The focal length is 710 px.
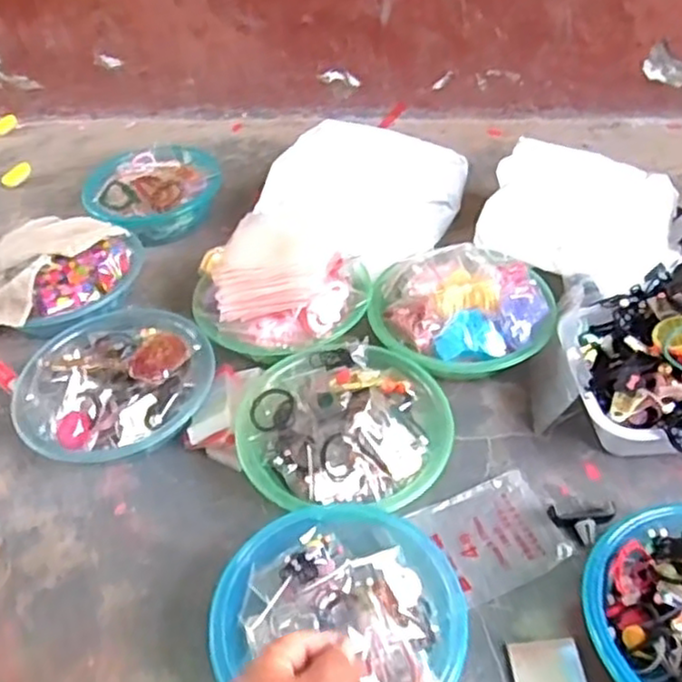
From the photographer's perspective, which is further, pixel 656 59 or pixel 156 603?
pixel 656 59

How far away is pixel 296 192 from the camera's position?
115.7cm

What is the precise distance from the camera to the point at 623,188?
1.08 meters

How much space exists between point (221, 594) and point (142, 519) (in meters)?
0.19

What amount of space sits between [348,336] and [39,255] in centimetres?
42.4

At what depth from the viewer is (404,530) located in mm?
694

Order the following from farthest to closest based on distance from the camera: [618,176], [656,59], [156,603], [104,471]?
[656,59], [618,176], [104,471], [156,603]

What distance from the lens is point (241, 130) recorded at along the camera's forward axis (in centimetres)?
147.9

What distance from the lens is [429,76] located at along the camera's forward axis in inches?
55.49

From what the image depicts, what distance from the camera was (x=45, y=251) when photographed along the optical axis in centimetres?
97.9

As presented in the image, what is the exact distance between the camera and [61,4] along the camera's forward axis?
138.4 centimetres

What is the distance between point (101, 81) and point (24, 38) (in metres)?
0.16

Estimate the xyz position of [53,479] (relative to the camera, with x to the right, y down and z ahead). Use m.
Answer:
(-0.343, 0.165, 0.840)

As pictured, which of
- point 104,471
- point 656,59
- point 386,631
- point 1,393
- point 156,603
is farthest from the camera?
point 656,59

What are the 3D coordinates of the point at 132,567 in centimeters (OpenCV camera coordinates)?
(-22.4, 24.4, 76.0)

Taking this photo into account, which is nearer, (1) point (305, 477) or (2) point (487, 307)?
(1) point (305, 477)

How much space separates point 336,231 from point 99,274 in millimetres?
369

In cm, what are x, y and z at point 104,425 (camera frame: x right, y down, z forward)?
(-27.5, 9.9, 82.0)

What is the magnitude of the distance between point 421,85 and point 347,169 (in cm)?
34.9

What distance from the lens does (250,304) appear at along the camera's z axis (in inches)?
34.42

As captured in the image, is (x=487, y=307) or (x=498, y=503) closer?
(x=498, y=503)

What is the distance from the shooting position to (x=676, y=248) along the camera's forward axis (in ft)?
3.48

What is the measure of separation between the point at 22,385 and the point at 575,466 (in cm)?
66.7
